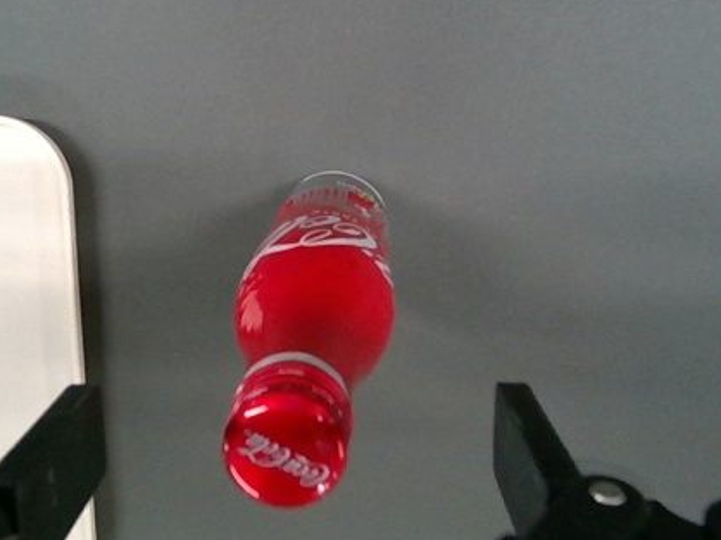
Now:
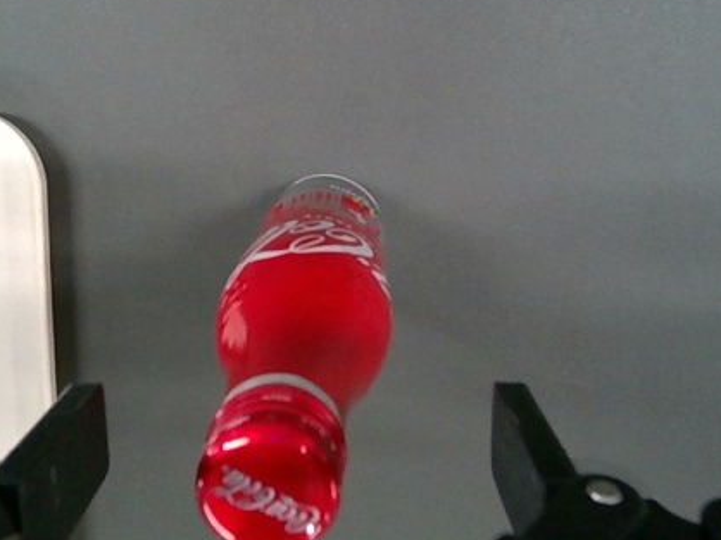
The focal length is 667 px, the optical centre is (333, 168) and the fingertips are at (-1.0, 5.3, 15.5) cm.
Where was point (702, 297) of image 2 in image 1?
[692, 281]
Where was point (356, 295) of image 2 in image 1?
[361, 284]
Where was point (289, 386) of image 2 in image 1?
[302, 362]
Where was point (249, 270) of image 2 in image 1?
[263, 261]
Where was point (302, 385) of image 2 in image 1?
[313, 362]
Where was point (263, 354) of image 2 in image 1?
[277, 335]
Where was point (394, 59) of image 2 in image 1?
[395, 62]
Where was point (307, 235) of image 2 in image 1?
[316, 229]
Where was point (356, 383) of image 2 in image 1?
[362, 362]
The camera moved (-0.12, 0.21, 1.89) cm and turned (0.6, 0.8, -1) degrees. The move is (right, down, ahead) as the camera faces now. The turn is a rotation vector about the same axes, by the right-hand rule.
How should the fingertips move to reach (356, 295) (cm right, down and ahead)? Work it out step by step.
Same point in image 1: (361, 284)
Lens distortion: small
Corrected for the turn = (361, 284) rotated by (-0.6, -0.8, 1) degrees = (350, 292)
Disparity in x = 350 - 356 = -6 px, too small to triangulate
Depth ≈ 17.9 cm
Right of the camera = (x - centre x) * depth / focal length = (356 - 333) * 17.9 / 667 = 0.6 cm
Down from the camera = (y - centre y) * depth / focal length = (295 - 168) * 17.9 / 667 = 3.4 cm
From the fingertips = (right, down, depth) - fingertips = (0.6, 3.4, 17.9) - (-1.0, 5.3, 15.5) = (1.6, -1.9, 2.4) cm
Is that point where the fingertips would close? no
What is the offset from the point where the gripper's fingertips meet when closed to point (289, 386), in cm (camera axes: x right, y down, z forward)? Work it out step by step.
Same point in image 1: (302, 362)
Lens distortion: small
Corrected for the turn = (302, 362) rotated by (-0.6, -0.8, 1) degrees = (289, 369)
Disparity in y = 369 - 386 = -17 px
Pixels from centre = 369 - 168 = 201 px
Depth = (focal length * move down - pixels from centre * move ahead) / disparity = (667 * 0.21 - 201 * 1.89) / (-17) = (140.07 - 379.89) / (-17) = -239.82 / (-17) = 14.1 cm
Right of the camera = (x - centre x) * depth / focal length = (289 - 333) * 14.1 / 667 = -0.9 cm
Down from the camera = (y - centre y) * depth / focal length = (386 - 168) * 14.1 / 667 = 4.6 cm
From the fingertips = (right, down, depth) - fingertips = (-0.9, 4.6, 14.1) - (-1.0, 5.3, 15.5) = (0.1, -0.7, -1.4) cm
Is that point where the fingertips would close? yes
